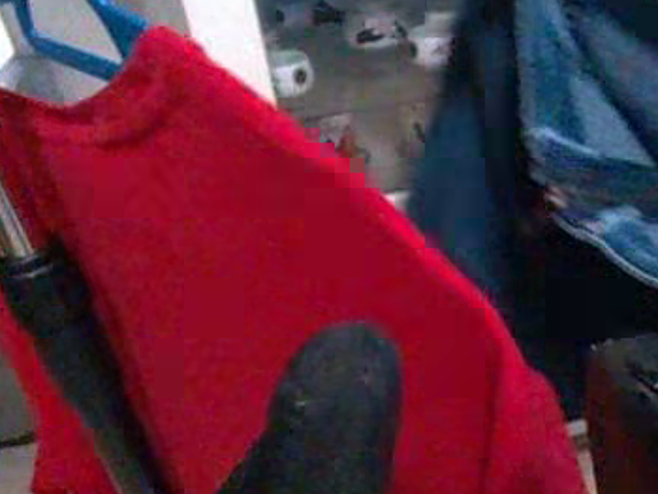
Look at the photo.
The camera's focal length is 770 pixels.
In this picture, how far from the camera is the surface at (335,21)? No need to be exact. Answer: Approx. 89cm.
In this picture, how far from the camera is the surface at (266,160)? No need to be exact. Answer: Approx. 22cm.
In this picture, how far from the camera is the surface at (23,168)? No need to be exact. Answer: Approx. 30cm.
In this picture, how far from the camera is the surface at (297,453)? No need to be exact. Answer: Approx. 7cm.
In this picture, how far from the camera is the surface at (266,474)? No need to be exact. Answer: Approx. 7cm.
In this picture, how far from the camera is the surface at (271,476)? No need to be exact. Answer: Approx. 7cm.
